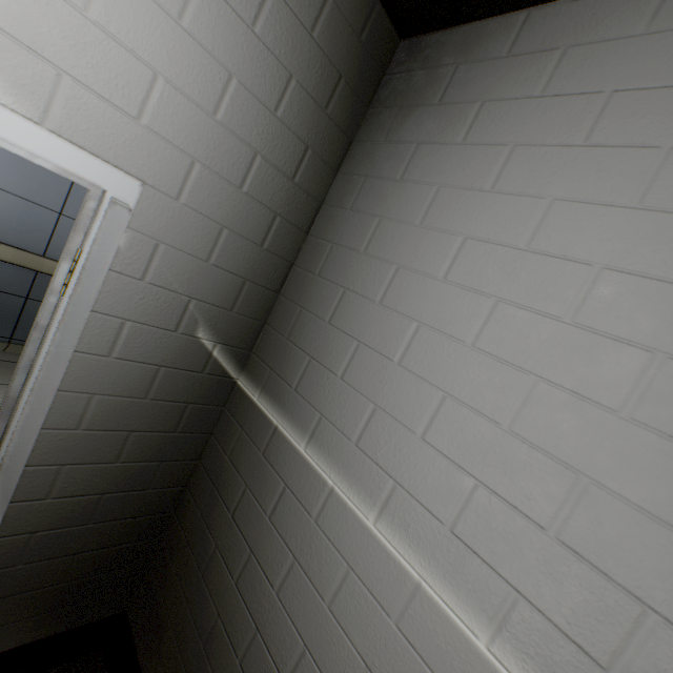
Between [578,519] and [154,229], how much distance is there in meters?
1.57

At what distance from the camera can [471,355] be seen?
3.42ft

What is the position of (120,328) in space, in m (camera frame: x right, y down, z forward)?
(-0.85, -0.03, 1.32)

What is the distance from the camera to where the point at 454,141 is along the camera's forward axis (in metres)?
1.27

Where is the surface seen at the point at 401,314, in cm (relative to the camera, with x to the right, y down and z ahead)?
(24, -8, 124)

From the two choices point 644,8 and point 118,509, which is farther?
point 118,509

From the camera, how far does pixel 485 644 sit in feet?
2.78

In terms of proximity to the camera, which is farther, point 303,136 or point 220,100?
point 303,136

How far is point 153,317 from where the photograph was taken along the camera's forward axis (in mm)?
1379

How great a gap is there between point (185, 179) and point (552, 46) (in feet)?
4.40

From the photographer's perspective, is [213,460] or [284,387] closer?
[284,387]

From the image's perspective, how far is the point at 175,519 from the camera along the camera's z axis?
6.04 feet

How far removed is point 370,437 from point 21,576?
1.65m

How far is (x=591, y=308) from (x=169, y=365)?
1.56m

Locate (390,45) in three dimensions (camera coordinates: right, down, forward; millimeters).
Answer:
(254, -1365, 1580)

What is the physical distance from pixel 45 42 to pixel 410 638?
1.94 metres

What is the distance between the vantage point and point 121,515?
1.66 metres

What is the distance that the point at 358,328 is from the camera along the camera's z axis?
53.2 inches

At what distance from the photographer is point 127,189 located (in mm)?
1140

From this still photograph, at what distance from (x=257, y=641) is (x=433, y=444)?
3.50ft

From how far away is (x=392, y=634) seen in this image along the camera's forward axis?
0.99 metres

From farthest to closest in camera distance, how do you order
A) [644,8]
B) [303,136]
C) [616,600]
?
[303,136] → [644,8] → [616,600]

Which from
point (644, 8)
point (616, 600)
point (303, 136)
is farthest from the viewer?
point (303, 136)
